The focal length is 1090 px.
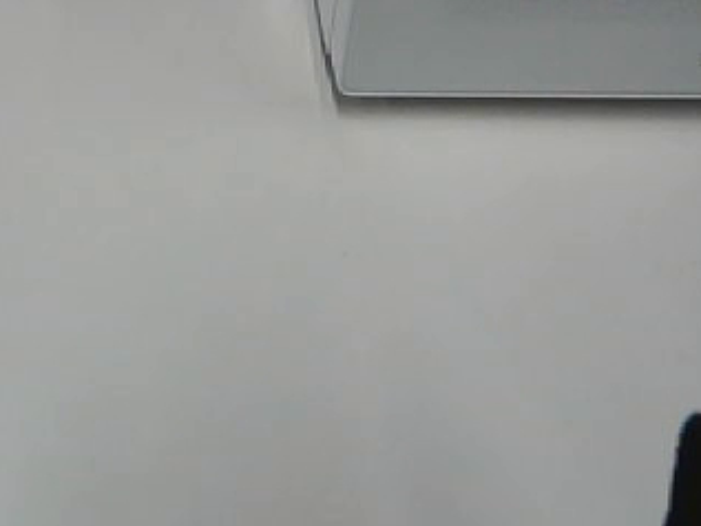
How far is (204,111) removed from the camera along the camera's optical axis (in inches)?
20.22

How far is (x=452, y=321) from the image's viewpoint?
447 mm

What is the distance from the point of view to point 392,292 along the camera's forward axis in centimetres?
45.4

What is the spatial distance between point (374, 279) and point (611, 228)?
10.8 centimetres

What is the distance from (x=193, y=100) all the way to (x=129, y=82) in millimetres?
34

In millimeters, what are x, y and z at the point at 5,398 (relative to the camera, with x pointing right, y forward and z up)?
(-129, 400, -51)

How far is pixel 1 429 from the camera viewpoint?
1.286ft

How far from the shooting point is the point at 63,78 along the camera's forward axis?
519 millimetres

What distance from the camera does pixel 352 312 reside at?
0.45 m

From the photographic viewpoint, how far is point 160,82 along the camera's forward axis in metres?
0.52

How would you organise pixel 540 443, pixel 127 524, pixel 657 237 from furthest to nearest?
1. pixel 657 237
2. pixel 540 443
3. pixel 127 524

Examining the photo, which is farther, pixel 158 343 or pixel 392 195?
pixel 392 195

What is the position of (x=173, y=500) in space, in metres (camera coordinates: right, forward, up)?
(-0.062, 0.382, -0.083)

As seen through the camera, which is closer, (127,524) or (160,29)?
(127,524)

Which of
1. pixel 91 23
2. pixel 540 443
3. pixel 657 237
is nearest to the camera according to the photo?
pixel 540 443

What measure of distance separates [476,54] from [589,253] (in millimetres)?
102

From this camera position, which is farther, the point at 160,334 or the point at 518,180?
the point at 518,180

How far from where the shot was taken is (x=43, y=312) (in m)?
0.43

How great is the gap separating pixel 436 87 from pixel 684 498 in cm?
40.3

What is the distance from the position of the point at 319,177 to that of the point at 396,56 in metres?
0.07

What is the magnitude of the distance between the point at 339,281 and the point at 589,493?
0.12m

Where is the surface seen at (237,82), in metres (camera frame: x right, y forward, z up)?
(-0.055, 0.528, 0.088)

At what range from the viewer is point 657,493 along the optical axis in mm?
407
